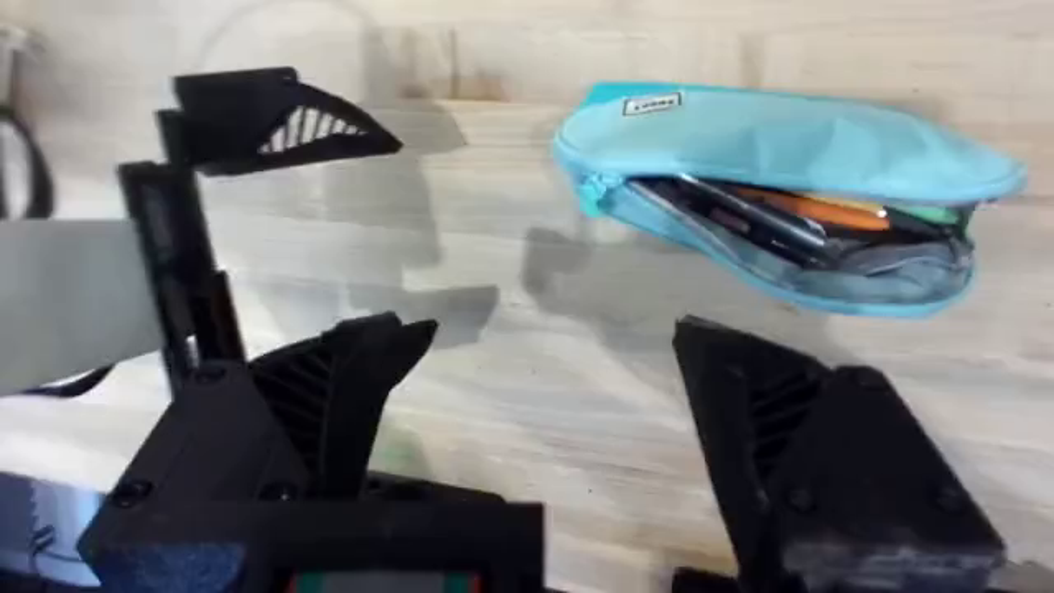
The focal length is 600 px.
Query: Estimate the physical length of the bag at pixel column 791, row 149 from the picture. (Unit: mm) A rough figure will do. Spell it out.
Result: two hundred twenty-one millimetres
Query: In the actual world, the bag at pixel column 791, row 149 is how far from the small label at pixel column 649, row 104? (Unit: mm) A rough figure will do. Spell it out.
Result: eighty-one millimetres
